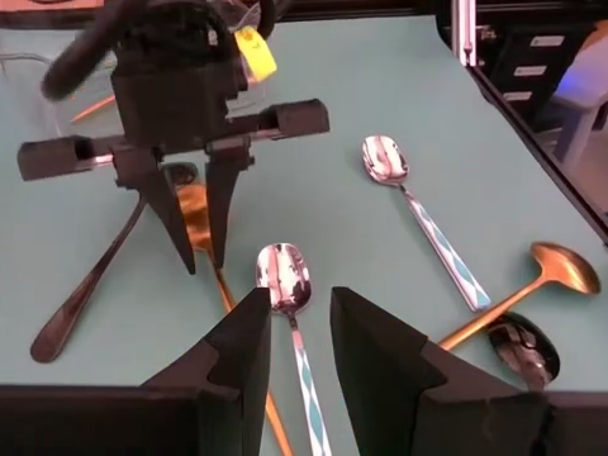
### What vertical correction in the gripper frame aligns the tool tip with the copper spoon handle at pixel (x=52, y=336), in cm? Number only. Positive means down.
9.7

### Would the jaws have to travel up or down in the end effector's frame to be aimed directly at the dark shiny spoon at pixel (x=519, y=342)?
down

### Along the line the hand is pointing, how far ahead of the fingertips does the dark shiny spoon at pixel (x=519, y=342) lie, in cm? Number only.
11.9

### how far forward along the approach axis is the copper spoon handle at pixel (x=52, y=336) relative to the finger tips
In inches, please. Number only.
5.0

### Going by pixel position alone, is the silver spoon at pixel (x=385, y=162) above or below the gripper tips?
above

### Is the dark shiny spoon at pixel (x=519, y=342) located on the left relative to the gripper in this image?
no

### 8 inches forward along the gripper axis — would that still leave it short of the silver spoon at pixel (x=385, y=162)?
yes

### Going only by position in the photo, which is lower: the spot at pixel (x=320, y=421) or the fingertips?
the spot at pixel (x=320, y=421)

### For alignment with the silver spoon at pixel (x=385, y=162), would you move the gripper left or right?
right

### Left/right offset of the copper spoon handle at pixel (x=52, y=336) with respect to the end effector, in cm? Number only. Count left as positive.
14.5

